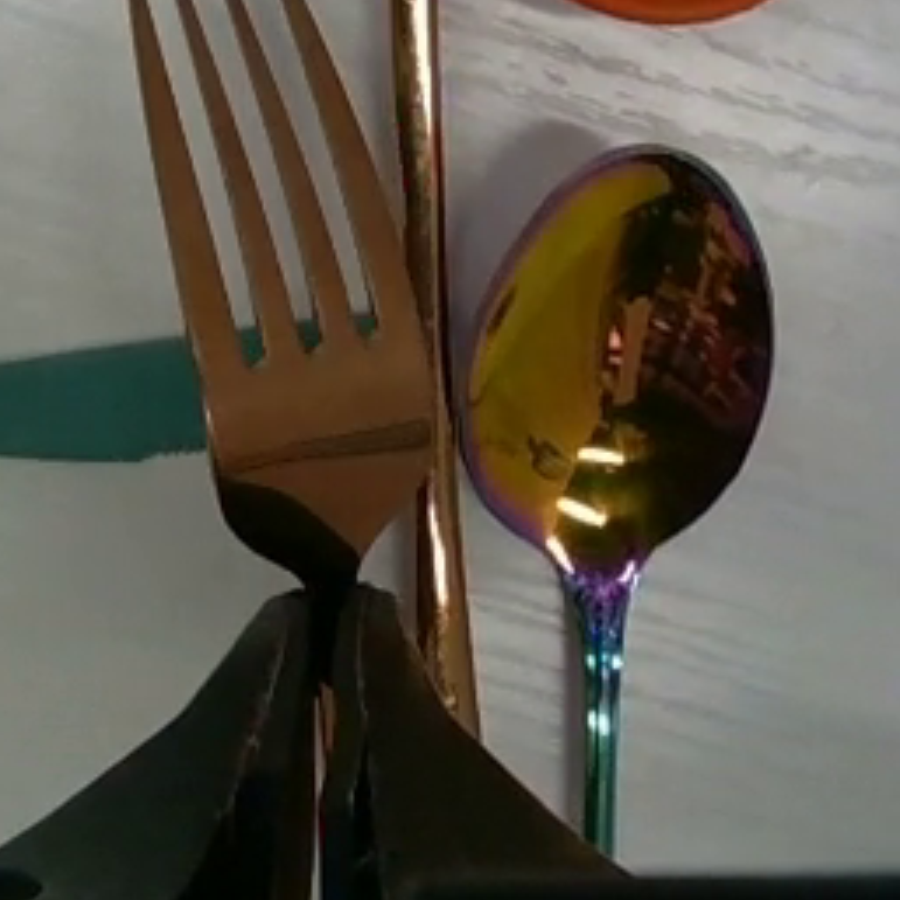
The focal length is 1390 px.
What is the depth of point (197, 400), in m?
0.16
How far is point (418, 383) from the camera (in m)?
0.14
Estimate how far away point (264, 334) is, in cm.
13.3
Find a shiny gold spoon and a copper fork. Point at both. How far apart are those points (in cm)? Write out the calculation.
Shiny gold spoon: pixel (621, 379), depth: about 14.1 cm
Copper fork: pixel (323, 428), depth: about 13.4 cm
Difference in the image plane: about 3.0 cm
Depth difference = 14.1 - 13.4 = 0.7 cm
Total distance = sqrt(difference in the image plane^2 + depth difference^2) = sqrt(3.0^2 + 0.7^2) = 3.1 cm
